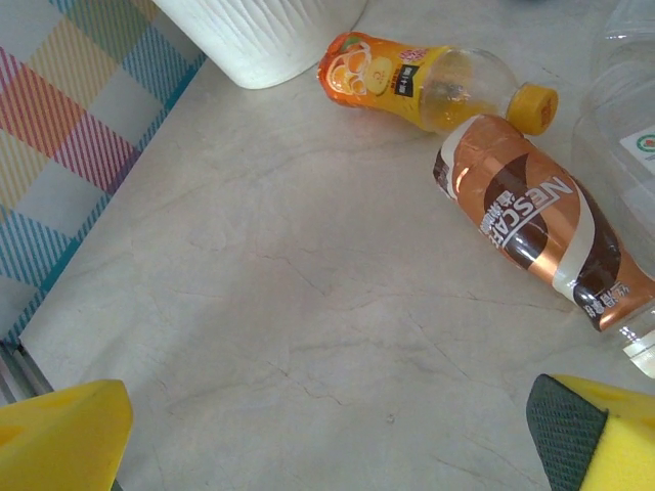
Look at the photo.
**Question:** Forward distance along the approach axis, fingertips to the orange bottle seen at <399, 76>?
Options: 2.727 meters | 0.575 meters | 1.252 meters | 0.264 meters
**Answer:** 0.264 meters

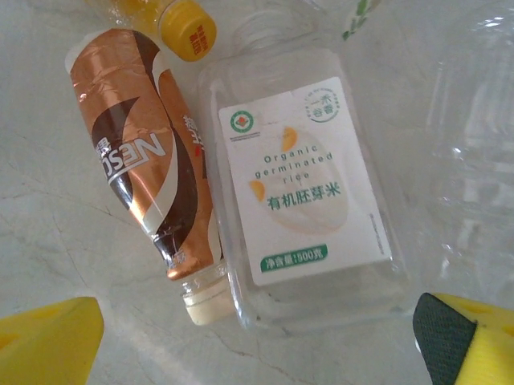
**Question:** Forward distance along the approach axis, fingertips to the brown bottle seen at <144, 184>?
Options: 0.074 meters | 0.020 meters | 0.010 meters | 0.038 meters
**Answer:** 0.074 meters

